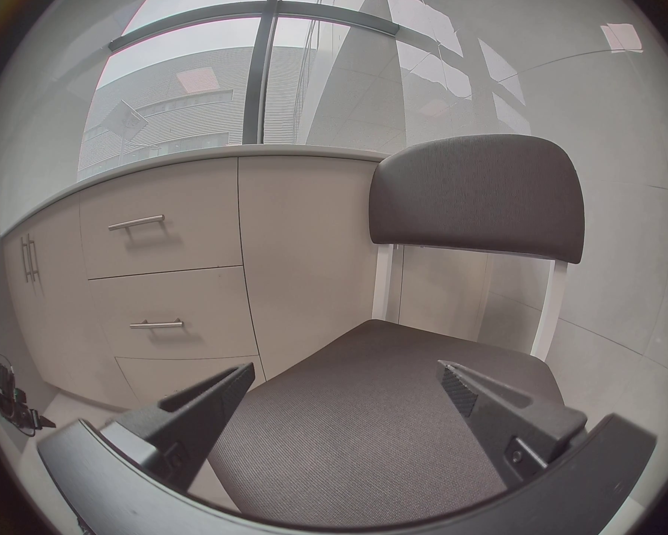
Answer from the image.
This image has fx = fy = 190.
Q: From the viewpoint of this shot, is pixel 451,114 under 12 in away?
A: no
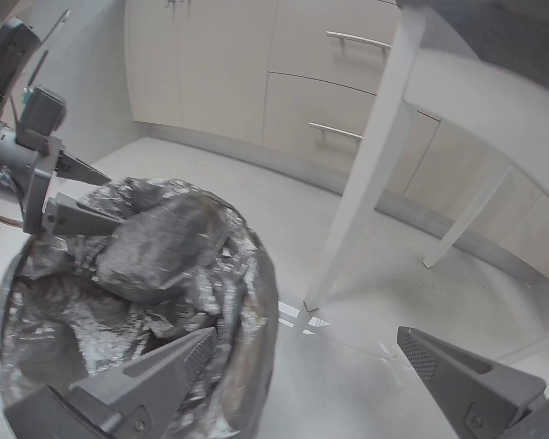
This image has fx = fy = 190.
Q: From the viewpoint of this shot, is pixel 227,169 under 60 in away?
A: yes
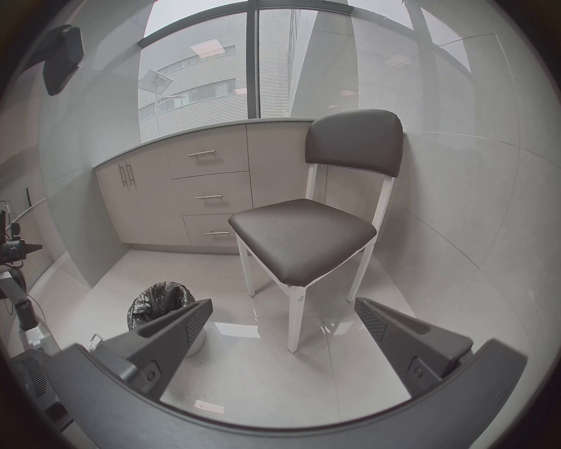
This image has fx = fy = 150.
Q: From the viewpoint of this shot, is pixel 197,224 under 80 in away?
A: yes
